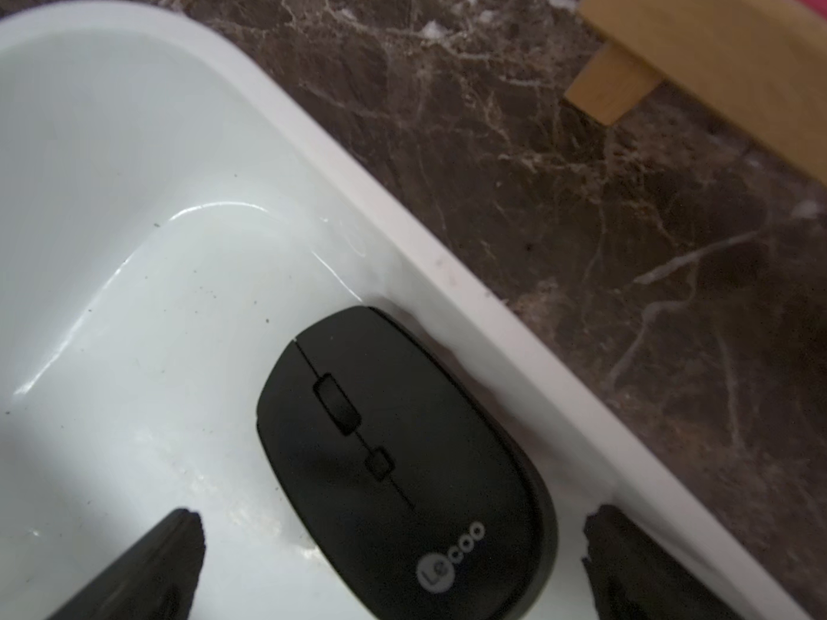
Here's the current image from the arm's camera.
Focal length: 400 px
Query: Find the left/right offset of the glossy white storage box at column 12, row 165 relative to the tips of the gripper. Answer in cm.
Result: Left by 9.2 cm.
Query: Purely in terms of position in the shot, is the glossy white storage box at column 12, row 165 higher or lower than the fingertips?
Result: Higher.
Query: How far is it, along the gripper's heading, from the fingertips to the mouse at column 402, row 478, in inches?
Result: About 0.5 in.
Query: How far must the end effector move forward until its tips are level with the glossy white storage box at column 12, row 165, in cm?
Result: About 3.6 cm.
